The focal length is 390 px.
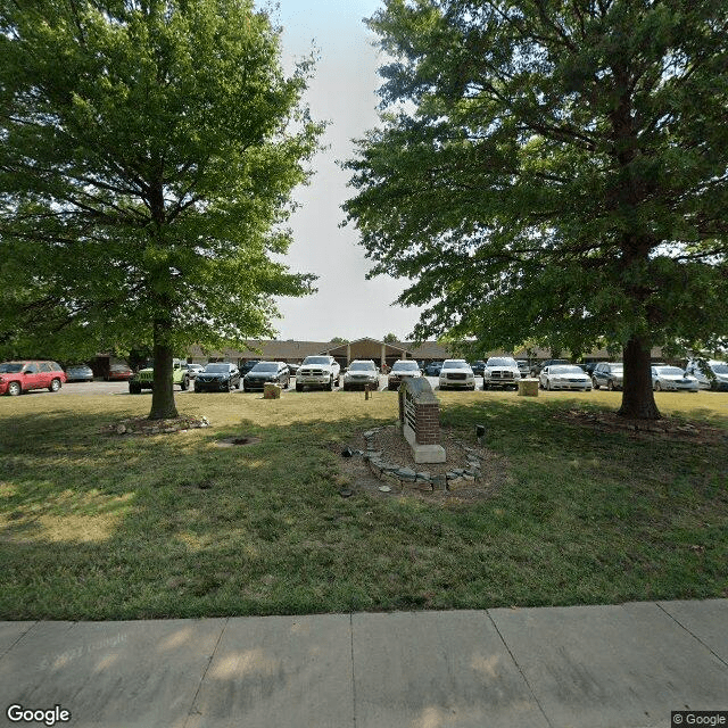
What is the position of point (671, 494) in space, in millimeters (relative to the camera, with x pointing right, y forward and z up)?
(4630, 5922, -1960)

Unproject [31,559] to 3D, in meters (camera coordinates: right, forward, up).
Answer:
(-3.51, 4.15, -2.06)

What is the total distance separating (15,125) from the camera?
8273 mm

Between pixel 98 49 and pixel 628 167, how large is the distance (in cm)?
1035

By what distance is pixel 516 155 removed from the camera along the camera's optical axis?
30.2 feet

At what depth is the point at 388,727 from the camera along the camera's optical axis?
2330 millimetres

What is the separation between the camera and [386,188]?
378 inches

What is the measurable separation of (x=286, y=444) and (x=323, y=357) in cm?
1406

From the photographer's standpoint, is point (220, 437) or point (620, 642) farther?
point (220, 437)

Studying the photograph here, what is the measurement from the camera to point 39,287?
29.8 feet

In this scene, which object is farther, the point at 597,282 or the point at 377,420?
the point at 377,420

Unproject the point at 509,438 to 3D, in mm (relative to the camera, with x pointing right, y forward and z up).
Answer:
(3308, 8977, -1700)

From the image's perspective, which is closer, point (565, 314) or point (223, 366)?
point (565, 314)

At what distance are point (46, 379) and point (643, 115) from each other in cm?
2844

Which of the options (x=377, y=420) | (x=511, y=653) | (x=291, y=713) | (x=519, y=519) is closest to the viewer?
(x=291, y=713)

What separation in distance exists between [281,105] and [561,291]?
770cm

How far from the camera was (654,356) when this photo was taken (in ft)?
170

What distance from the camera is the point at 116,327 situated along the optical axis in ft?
28.5

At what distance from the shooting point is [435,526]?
484cm

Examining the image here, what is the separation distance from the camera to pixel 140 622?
3227 millimetres

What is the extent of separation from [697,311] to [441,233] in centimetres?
538

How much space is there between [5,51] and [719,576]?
527 inches

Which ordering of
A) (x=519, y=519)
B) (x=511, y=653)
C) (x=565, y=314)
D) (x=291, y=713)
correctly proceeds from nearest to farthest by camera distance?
(x=291, y=713) → (x=511, y=653) → (x=519, y=519) → (x=565, y=314)
